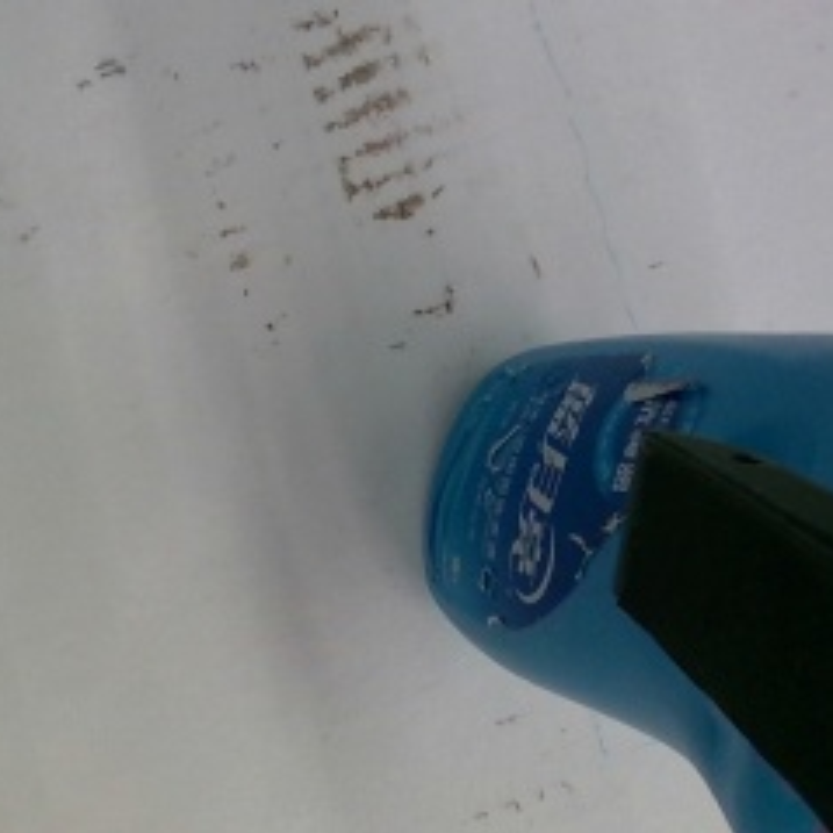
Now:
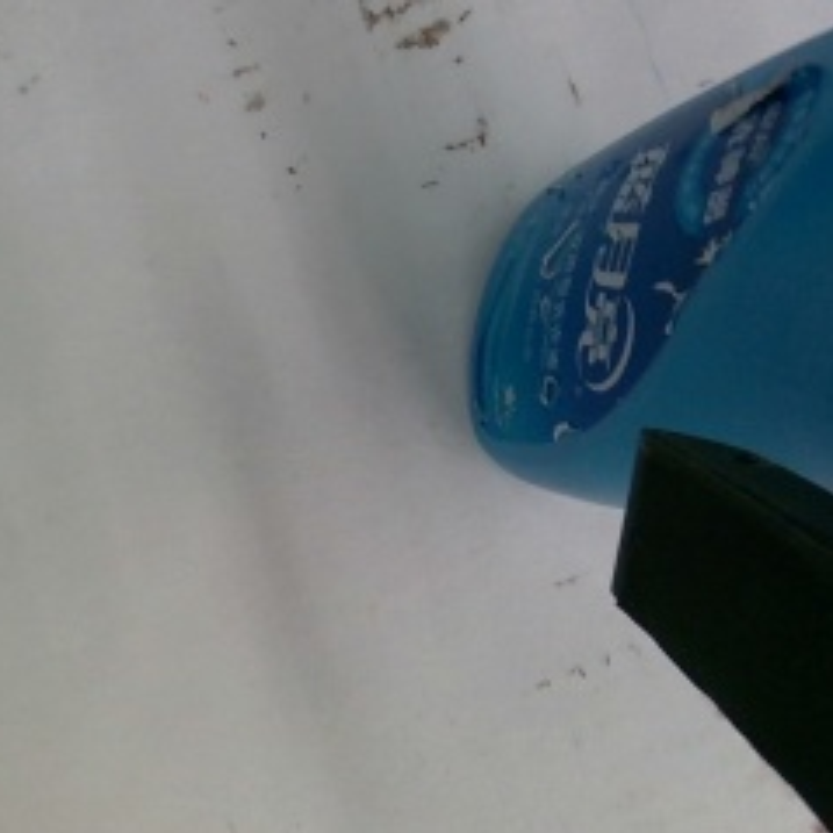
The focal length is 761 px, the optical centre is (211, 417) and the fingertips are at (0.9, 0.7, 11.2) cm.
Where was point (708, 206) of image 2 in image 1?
[617, 474]
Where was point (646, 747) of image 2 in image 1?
out of view
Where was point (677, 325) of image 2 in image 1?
[585, 576]
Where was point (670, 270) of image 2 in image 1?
[583, 524]
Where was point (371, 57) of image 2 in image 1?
[349, 225]
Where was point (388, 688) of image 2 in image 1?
[337, 811]
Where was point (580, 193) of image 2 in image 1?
[526, 392]
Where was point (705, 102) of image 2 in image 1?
[627, 362]
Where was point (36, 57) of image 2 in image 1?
[38, 208]
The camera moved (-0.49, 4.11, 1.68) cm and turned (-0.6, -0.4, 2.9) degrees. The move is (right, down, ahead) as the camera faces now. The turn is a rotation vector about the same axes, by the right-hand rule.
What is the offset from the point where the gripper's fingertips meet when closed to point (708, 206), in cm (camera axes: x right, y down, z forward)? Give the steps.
In image 1: (617, 474)
Lens distortion: small
Without the rotation = (617, 474) rotated by (0.6, 0.4, -2.9) degrees = (626, 445)
Shift in y = 445 − 206 = 239 px
Pixels from centre = 445 − 417 = 28 px
Depth = (focal length × move down − pixels from centre × move ahead) ÷ shift = (761 × 4.11 − 28 × 1.68) ÷ 239 = (3127.71 − 47.04) ÷ 239 = 3080.67 ÷ 239 = 12.9 cm
Right of the camera = (x − centre x) × depth ÷ focal length = (708 − 211) × 12.9 ÷ 761 = 8.4 cm
Down from the camera = (y − centre y) × depth ÷ focal length = (206 − 417) × 12.9 ÷ 761 = -3.6 cm
Offset = (right, down, depth) − fingertips = (8.4, -3.6, 12.9) − (0.9, 0.7, 11.2) = (7.5, -4.3, 1.7) cm
Would the fingertips close on that exact spot? no
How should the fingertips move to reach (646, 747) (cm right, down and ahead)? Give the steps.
In image 1: out of view, so can't triangulate
Depth ≈ 22.8 cm
Right of the camera ≈ 13.2 cm
Down from the camera ≈ 10.0 cm
Offset = (right, down, depth) − fingertips = (13.2, 10.0, 22.8) − (0.9, 0.7, 11.2) = (12.3, 9.3, 11.6) cm
Would the fingertips close on that exact spot? no
